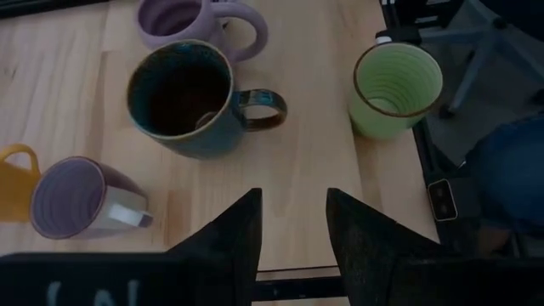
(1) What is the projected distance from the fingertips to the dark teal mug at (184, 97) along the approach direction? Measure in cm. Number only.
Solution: 20.2
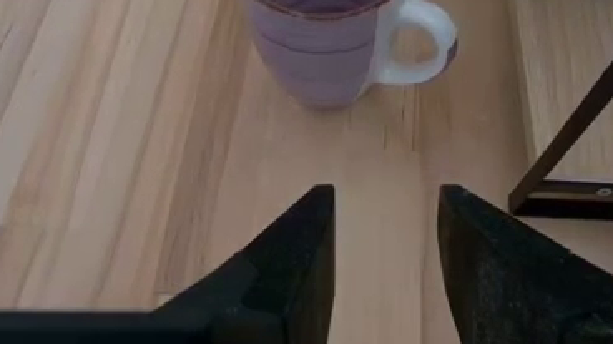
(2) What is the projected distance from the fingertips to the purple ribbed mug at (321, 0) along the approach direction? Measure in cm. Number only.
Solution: 21.8
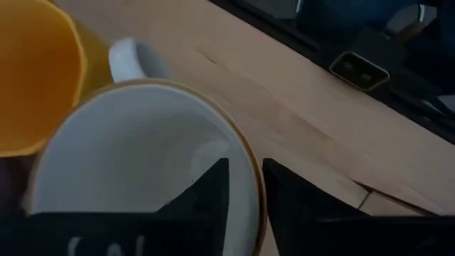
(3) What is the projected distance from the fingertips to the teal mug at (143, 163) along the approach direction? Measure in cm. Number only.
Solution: 2.1
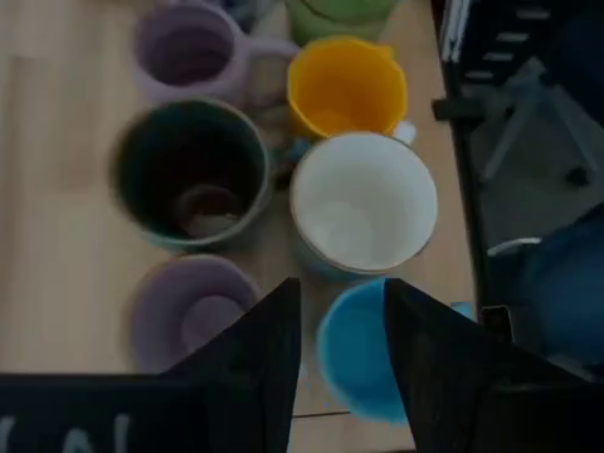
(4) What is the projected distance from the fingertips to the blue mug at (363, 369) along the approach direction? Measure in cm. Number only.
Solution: 12.1
